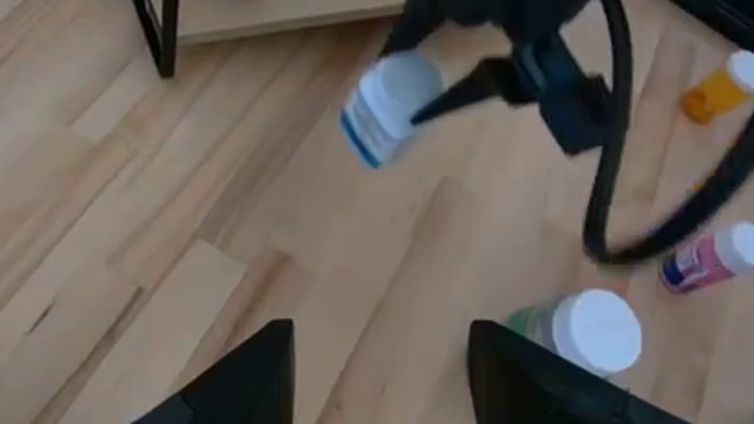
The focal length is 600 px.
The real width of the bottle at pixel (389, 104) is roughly 1.7 in.
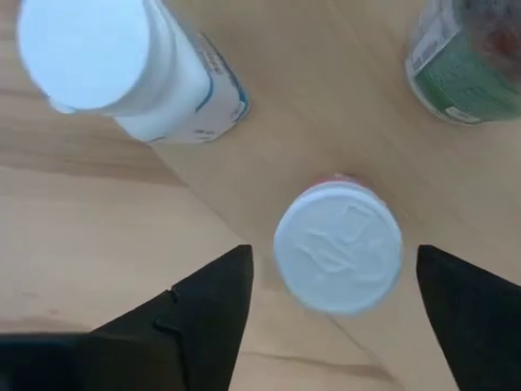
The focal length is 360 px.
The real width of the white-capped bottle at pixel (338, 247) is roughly 1.5 in.
